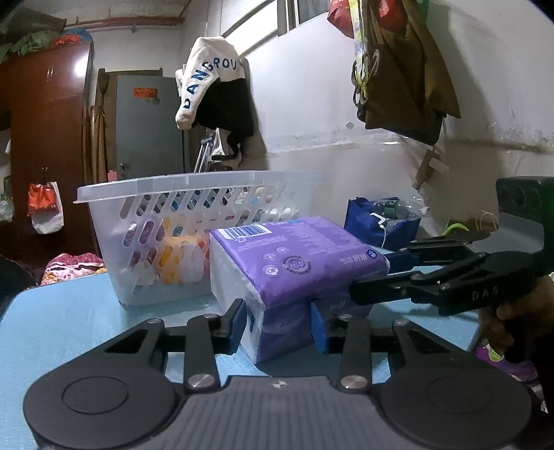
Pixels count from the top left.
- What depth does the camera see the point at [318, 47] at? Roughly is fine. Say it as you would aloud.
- thirty-six inches
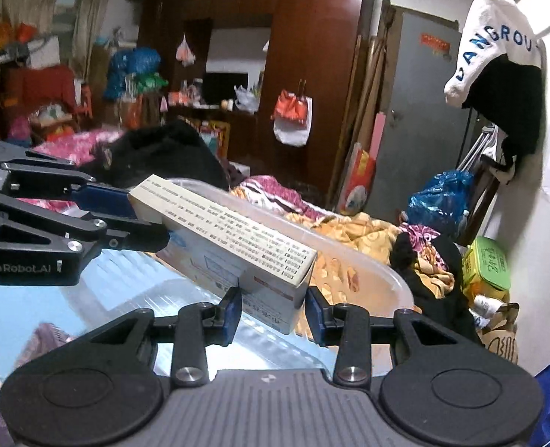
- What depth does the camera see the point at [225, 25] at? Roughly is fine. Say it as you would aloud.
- ninety-nine inches
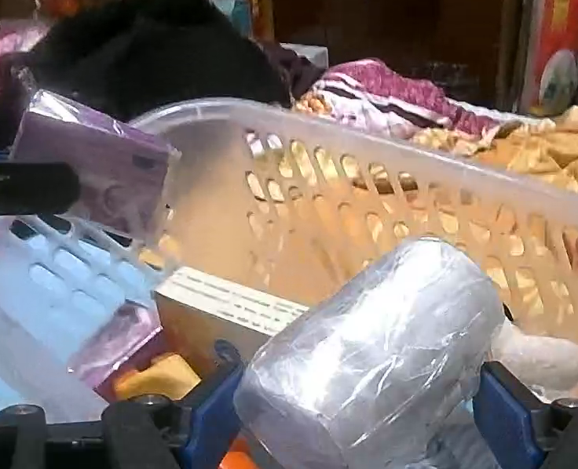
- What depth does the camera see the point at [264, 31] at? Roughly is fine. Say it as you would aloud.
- one hundred four inches
